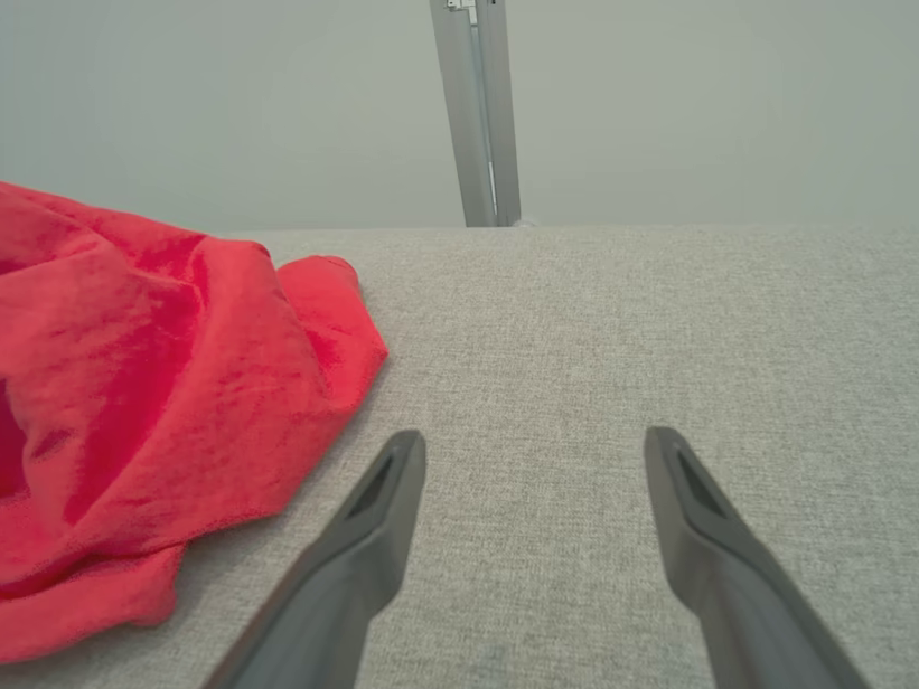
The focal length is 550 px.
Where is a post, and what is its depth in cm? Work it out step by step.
Pixel: (476, 111)
Edges: (447, 115), (513, 110)
Size in the image = sqrt((513 - 447)**2 + (115 - 110)**2) = 66 px
True size ~ 7.4 cm
Distance = focal length * true size / size in the image = 550 * 7.4 / 66 = 61.7 cm
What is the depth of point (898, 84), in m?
0.523
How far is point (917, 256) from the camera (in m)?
0.299
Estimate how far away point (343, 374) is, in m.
0.219
